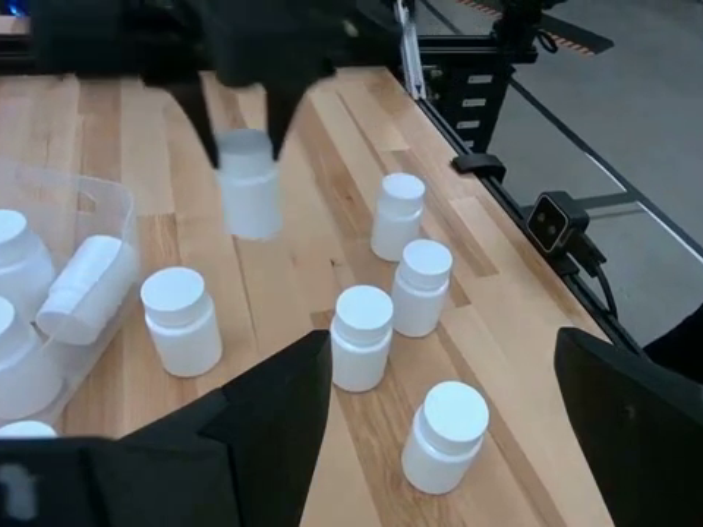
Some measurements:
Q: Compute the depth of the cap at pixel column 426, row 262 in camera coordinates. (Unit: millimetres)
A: 332 mm.
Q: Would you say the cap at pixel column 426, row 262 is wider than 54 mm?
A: No.
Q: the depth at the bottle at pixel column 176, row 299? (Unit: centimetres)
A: 27.8 cm.
